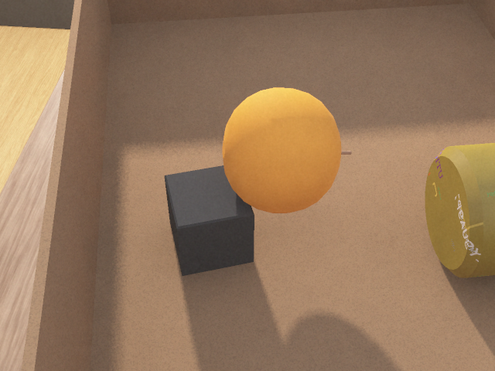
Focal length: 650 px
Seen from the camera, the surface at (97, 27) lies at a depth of 57.2 centimeters.
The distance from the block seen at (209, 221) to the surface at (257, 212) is 8.2 centimeters.
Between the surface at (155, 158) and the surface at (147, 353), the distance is 18.2 centimeters.
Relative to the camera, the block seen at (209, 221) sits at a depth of 42.1 centimeters.
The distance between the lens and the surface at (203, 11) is 68.9 centimeters.
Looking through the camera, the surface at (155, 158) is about 54.0 centimeters away.
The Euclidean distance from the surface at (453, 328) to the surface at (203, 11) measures 42.3 centimeters.
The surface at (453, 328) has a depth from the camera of 42.4 centimeters.
